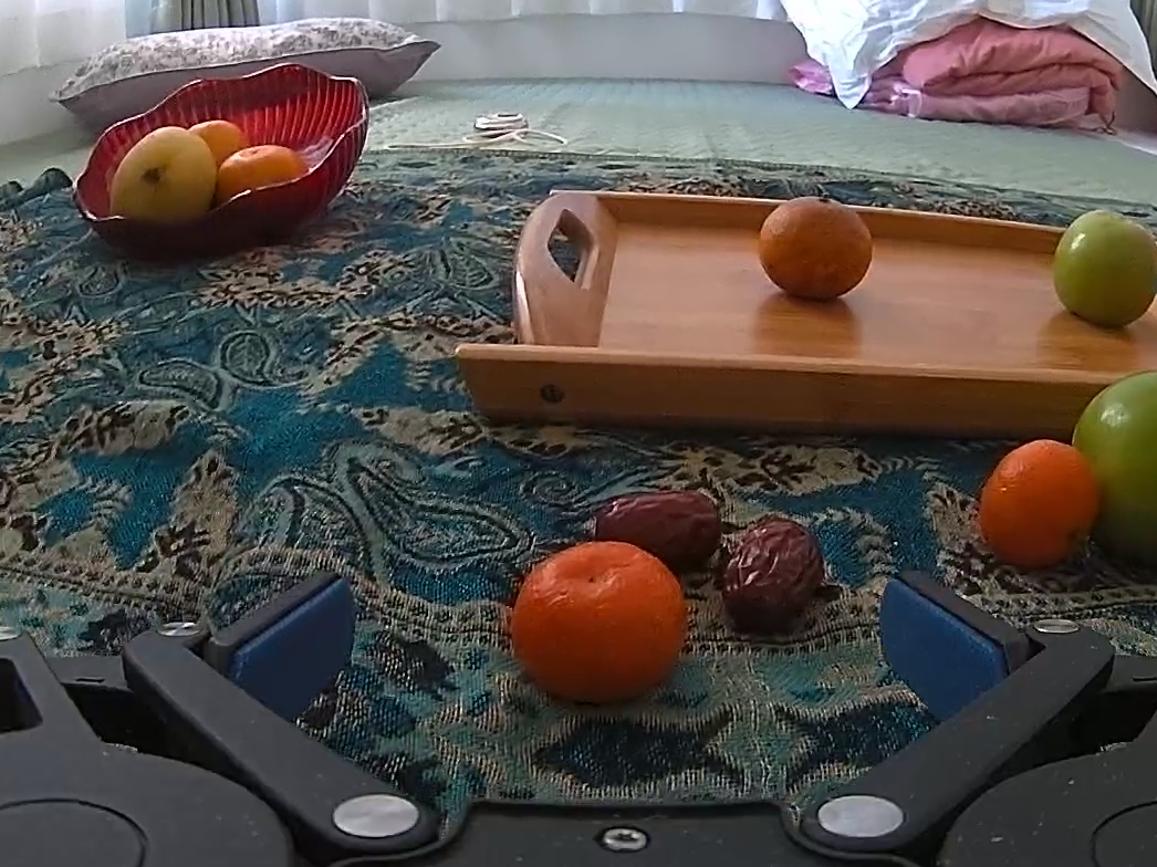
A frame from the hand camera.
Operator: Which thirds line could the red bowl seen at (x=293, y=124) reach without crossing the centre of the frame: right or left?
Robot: Left.
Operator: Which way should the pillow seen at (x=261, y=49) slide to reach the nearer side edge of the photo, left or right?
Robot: Left.
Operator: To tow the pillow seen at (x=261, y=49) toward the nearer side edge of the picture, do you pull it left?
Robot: Yes.
